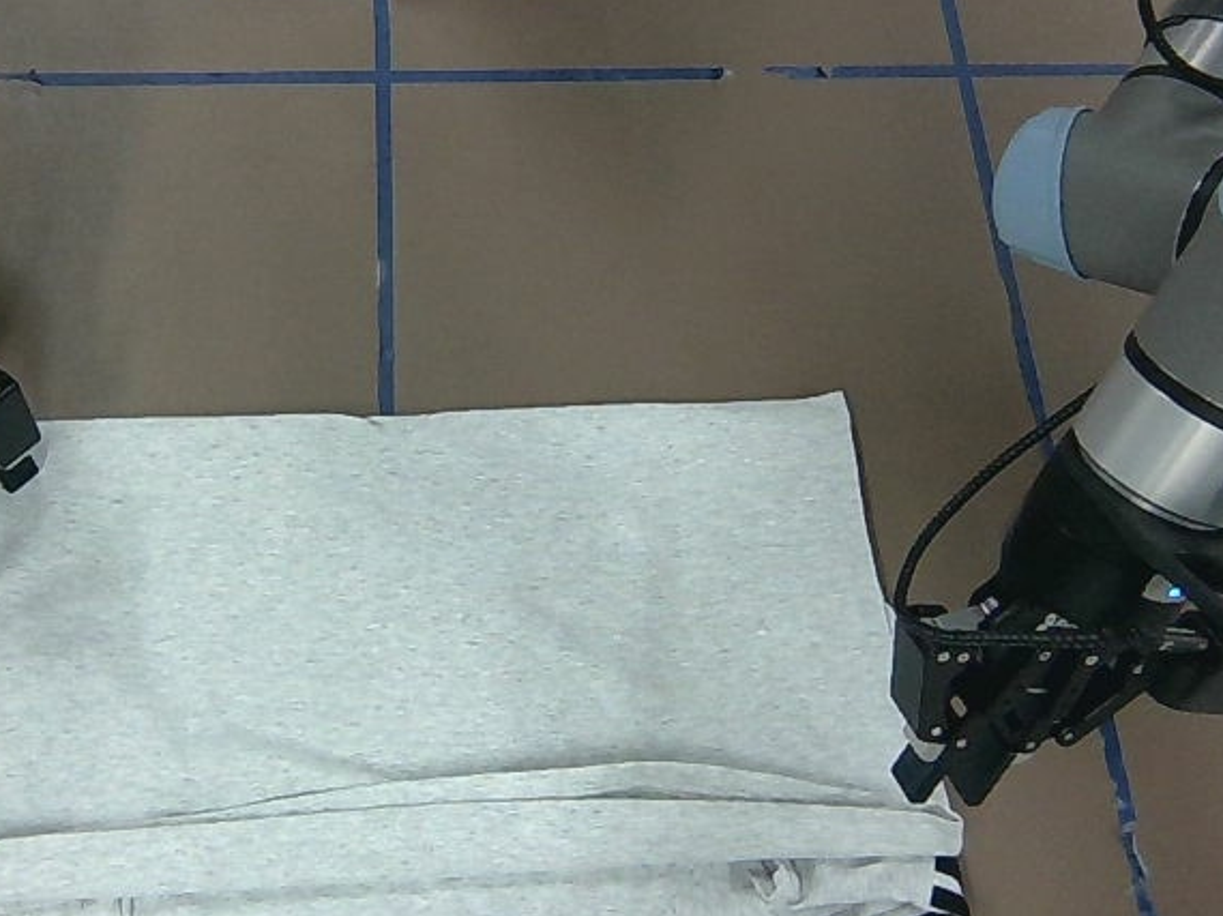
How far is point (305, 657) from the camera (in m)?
0.828
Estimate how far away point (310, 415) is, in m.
0.877
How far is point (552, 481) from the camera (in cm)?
86.7
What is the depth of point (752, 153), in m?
0.987
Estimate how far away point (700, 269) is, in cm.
95.0
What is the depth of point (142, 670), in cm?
81.2
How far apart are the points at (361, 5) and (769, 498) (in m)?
0.447
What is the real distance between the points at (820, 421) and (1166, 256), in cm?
26.4
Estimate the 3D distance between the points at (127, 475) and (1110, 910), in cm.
59.0
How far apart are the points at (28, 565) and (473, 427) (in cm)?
26.4
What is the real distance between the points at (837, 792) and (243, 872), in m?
0.313
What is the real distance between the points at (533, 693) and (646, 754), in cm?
7.0
